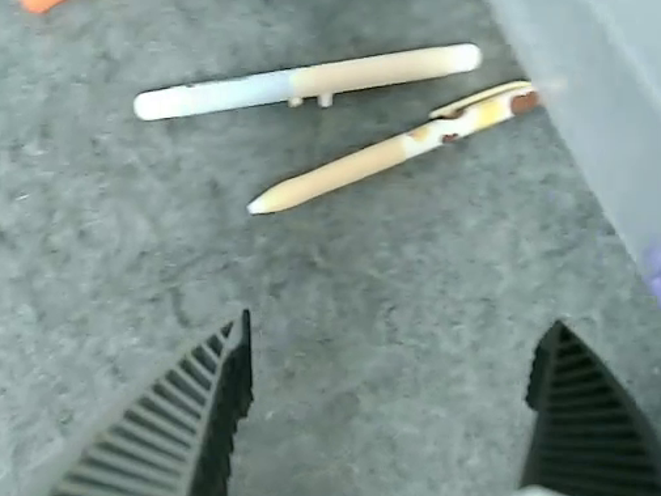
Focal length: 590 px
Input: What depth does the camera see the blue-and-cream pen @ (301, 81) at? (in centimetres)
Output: 21.3
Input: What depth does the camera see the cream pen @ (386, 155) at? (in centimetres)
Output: 22.6
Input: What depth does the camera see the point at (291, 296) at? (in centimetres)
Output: 23.8
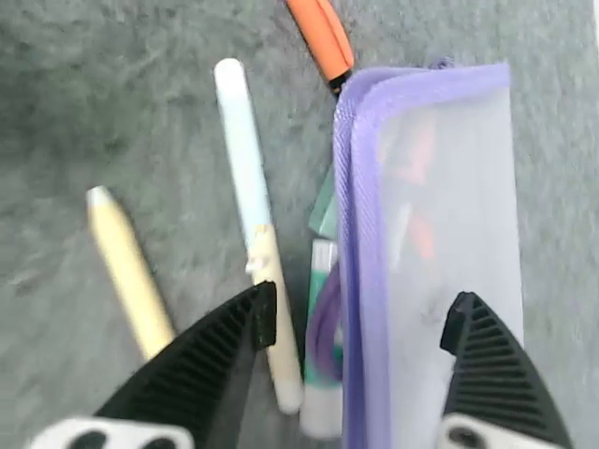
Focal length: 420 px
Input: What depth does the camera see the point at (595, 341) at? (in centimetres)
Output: 29.8
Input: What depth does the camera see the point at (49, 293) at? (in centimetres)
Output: 14.5
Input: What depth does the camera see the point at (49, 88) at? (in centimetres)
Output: 14.0
